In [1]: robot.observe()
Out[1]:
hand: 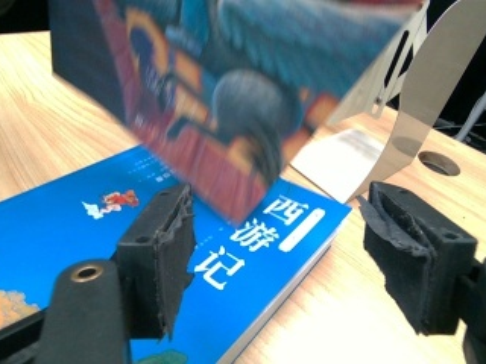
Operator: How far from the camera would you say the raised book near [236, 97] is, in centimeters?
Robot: Roughly 18.7 cm
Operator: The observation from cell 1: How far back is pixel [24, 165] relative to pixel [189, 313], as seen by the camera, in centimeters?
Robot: Roughly 11.6 cm
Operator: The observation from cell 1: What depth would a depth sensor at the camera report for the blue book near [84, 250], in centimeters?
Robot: Roughly 18.9 cm
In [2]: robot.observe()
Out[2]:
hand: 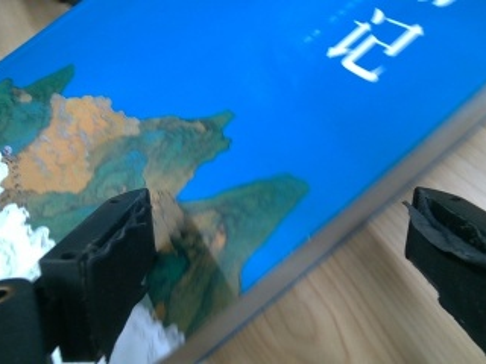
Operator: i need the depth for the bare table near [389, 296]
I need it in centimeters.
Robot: Roughly 10.4 cm
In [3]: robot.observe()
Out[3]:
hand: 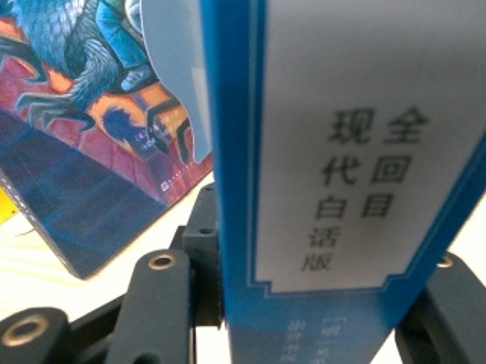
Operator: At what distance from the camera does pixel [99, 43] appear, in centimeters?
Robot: Roughly 16.7 cm
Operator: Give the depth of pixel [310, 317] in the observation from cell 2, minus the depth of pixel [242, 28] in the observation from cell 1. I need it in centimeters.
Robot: -6.2 cm
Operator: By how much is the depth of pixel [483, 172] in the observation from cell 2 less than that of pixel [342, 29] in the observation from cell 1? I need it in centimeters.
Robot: 3.9 cm
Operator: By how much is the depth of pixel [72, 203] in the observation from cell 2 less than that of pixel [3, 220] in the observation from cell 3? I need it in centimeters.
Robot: 9.9 cm
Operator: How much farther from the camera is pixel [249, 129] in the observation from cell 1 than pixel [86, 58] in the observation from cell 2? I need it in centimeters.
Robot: 5.0 cm
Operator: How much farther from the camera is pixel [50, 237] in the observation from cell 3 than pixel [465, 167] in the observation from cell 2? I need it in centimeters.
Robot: 4.8 cm
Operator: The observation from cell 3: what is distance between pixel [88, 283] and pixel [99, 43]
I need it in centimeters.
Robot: Roughly 12.6 cm
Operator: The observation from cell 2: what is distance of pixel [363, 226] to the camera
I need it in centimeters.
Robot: Roughly 11.4 cm
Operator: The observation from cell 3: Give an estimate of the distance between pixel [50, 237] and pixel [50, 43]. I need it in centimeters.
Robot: Roughly 9.0 cm
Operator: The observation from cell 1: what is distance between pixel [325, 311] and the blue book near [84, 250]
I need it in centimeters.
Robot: Roughly 15.5 cm
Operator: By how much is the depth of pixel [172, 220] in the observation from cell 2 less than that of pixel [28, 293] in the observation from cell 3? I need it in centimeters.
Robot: 8.1 cm
